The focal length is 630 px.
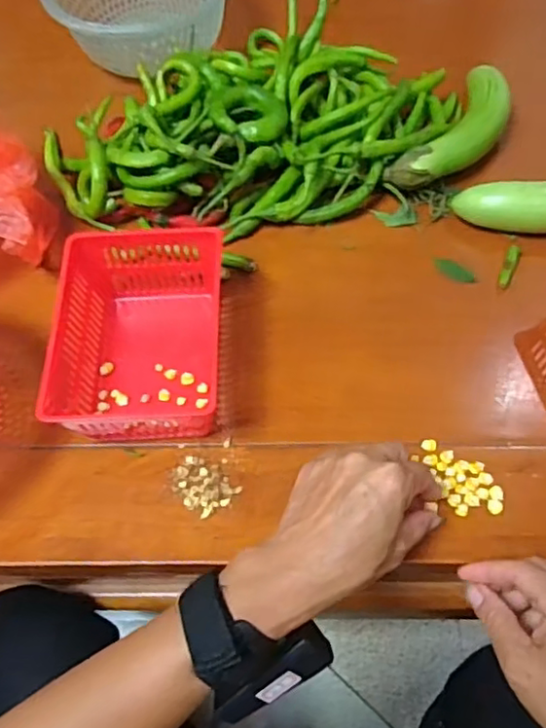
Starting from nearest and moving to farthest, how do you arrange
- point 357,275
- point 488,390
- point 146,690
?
point 146,690 < point 488,390 < point 357,275

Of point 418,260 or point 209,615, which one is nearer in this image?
point 209,615

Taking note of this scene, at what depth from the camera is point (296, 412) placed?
46.4cm

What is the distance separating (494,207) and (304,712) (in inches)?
27.04

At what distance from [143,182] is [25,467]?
0.243 metres

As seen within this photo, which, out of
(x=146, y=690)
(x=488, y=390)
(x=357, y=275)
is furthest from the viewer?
(x=357, y=275)

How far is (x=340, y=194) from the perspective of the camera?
0.546m

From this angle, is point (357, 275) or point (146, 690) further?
point (357, 275)

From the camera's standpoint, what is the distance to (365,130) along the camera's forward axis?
554 mm

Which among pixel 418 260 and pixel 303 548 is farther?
pixel 418 260

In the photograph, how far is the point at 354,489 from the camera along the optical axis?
1.072 ft

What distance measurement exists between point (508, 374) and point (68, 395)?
0.320m

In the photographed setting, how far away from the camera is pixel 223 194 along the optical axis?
0.545m

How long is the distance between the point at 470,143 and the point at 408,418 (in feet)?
0.800

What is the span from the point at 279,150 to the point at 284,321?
0.146 m

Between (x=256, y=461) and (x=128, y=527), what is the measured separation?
97 mm

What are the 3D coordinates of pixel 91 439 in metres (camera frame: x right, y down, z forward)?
(-0.126, 0.057, 0.448)

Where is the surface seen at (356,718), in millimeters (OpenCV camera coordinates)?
(117, 491, 795)

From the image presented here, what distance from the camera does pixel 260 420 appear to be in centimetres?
45.7

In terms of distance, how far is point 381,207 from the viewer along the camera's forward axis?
1.811ft

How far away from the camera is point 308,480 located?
353 mm

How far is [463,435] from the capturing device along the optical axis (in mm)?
446

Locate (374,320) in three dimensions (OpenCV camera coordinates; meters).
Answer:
(0.083, -0.030, 0.506)
